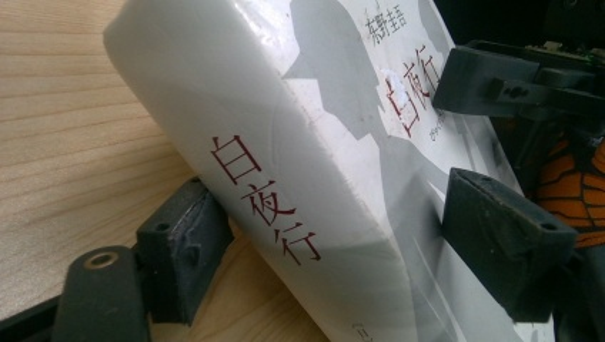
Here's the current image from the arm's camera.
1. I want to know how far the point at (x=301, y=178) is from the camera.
2.6 inches
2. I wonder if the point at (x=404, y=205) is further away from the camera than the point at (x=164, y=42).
yes
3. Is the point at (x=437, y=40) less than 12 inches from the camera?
yes
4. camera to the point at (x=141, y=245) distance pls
2.4 inches
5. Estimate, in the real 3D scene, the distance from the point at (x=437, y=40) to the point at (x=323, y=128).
5.0 inches
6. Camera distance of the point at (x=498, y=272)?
2.8 inches
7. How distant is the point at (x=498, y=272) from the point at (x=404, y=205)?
1.0 inches
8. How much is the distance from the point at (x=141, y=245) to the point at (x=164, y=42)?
1.6 inches
